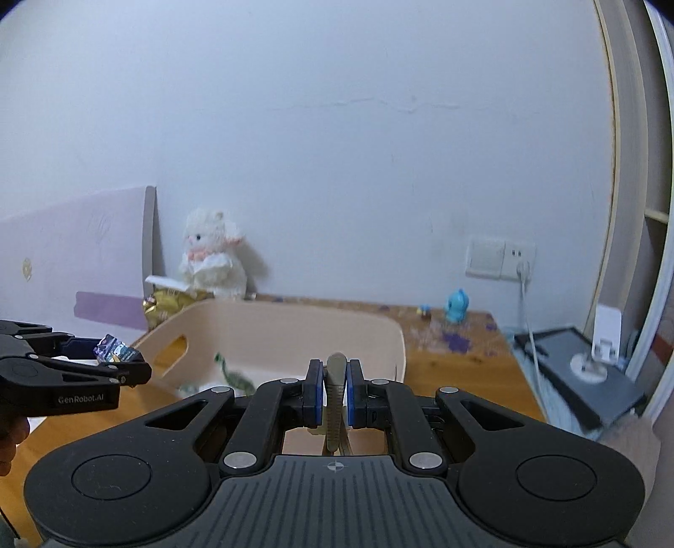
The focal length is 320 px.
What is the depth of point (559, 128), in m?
0.50
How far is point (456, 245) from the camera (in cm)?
64.5
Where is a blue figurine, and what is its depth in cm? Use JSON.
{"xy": [457, 306], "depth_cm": 61.2}
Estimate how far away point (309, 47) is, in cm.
52.1
